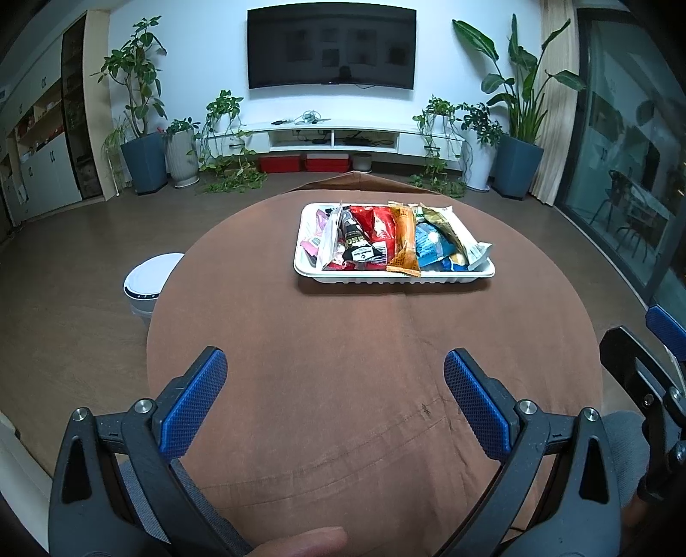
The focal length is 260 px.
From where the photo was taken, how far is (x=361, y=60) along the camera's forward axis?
1.571m

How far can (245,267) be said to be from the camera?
0.386m

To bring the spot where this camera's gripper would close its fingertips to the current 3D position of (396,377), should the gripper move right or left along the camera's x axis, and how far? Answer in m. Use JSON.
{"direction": "right", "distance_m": 0.061}

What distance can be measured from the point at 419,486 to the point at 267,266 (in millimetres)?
342

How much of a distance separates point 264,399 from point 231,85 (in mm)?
2302

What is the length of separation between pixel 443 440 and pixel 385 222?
0.292 meters

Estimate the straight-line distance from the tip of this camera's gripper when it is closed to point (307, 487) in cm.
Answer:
14.0

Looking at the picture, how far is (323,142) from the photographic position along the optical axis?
189.7 centimetres

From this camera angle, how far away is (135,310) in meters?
0.590

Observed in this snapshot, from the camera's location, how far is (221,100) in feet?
5.202

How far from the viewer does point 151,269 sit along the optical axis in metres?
0.675

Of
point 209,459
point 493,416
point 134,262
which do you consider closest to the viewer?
point 493,416

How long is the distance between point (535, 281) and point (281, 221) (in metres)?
0.482

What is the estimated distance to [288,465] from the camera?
17.6 cm

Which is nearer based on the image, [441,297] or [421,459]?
[421,459]

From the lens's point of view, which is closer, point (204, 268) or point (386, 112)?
point (204, 268)

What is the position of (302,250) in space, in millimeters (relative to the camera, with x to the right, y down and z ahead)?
(-44, -31, 355)

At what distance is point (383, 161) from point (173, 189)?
72.23 inches

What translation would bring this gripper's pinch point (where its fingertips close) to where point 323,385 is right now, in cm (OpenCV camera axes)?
(-1.2, 7.3, 11.0)

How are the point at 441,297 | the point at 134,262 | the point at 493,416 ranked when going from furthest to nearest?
the point at 134,262, the point at 441,297, the point at 493,416

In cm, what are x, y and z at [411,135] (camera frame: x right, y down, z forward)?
(55.9, -102.5, 172.2)

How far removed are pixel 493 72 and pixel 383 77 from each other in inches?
41.15

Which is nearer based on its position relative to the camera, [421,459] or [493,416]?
[493,416]

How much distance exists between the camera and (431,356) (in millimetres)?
265

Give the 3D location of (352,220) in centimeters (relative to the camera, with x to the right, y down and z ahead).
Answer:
(2.4, -7.7, 37.6)

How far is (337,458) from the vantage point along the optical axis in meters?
0.183

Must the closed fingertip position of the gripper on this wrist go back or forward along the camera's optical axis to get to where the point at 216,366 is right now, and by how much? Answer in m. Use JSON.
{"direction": "back", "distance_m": 0.033}
